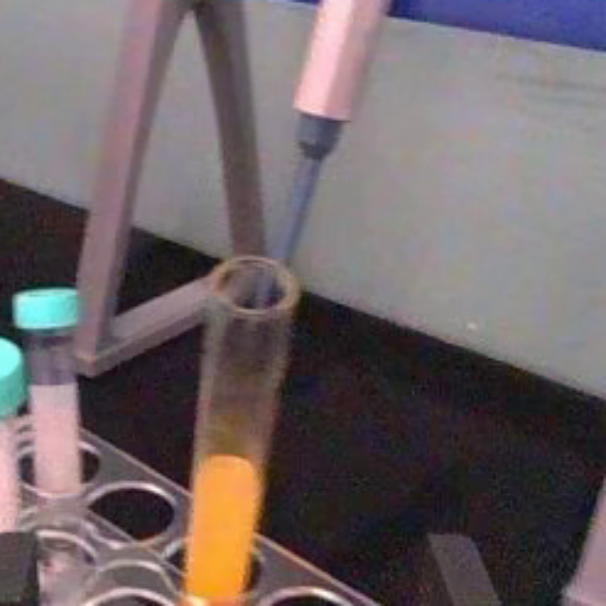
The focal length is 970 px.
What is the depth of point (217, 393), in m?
0.221
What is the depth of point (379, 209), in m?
0.582
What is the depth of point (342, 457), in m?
0.460
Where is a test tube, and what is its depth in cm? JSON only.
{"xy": [42, 312], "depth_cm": 32.2}
